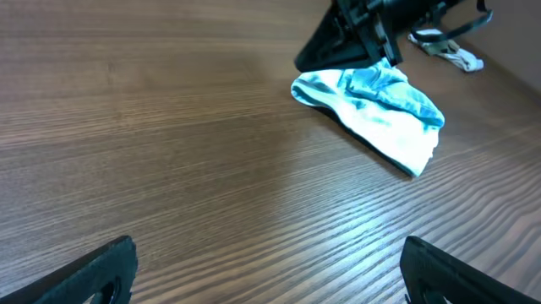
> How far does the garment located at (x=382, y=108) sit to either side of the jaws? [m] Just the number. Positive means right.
+0.150
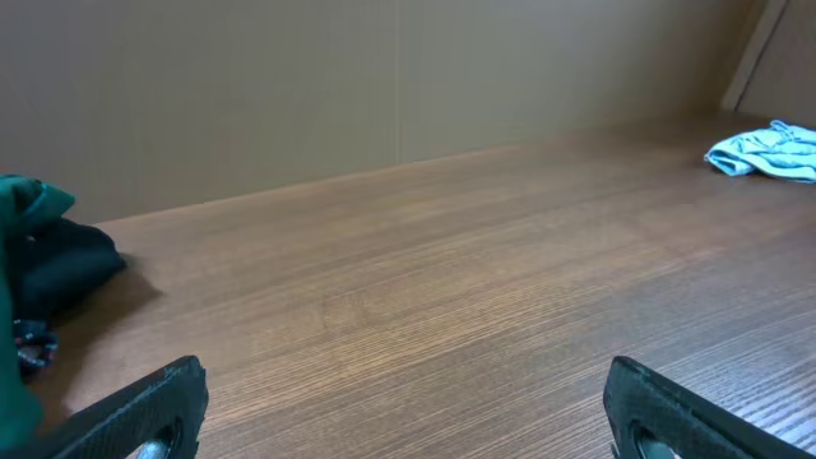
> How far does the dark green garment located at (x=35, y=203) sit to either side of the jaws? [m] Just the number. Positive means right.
-0.318
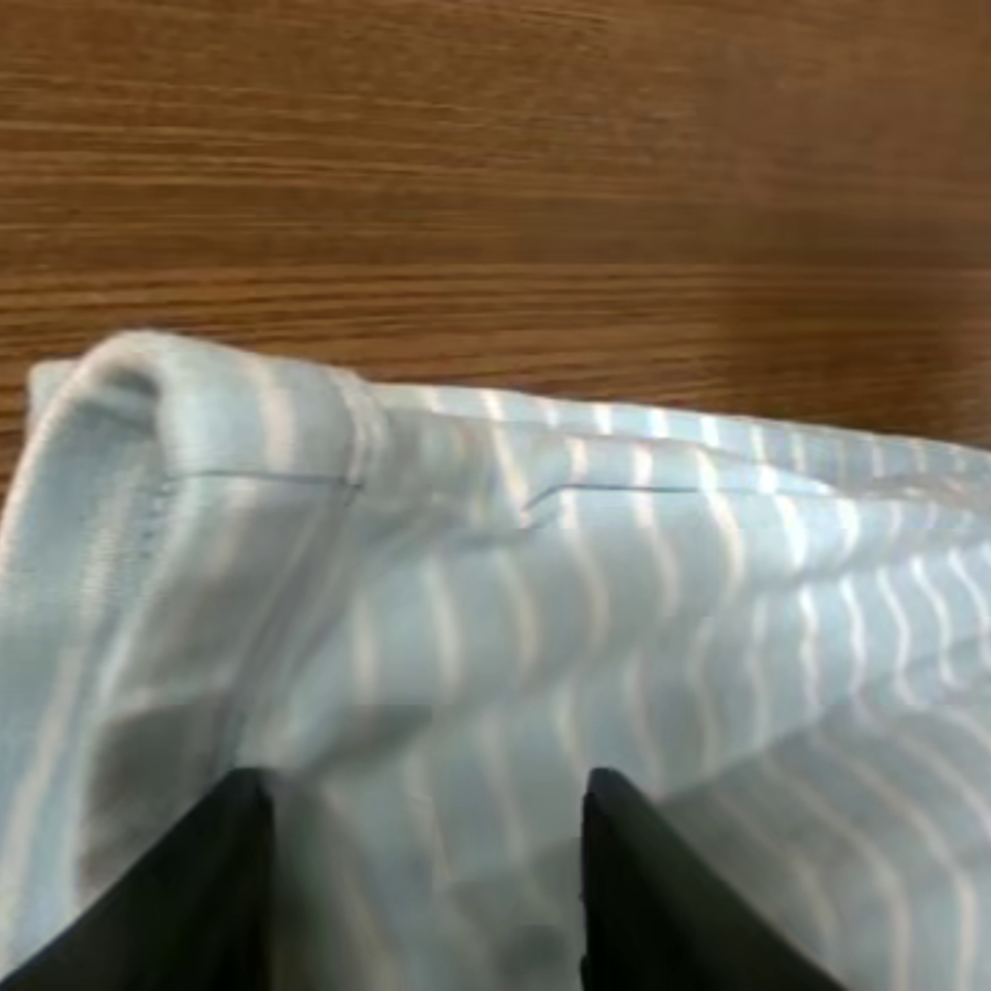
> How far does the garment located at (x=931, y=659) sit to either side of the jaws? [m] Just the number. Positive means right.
+0.086
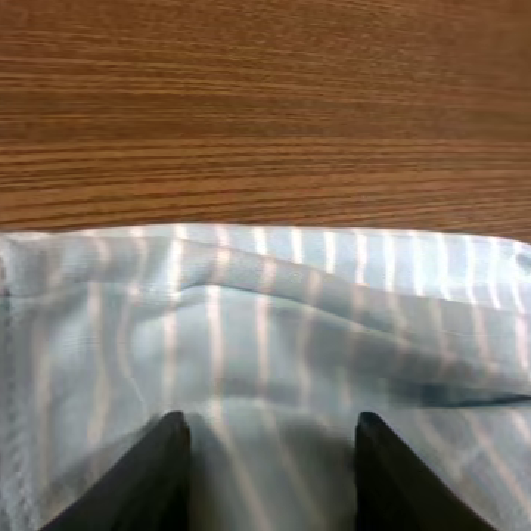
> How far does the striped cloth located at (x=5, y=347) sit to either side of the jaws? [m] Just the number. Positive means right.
-0.050
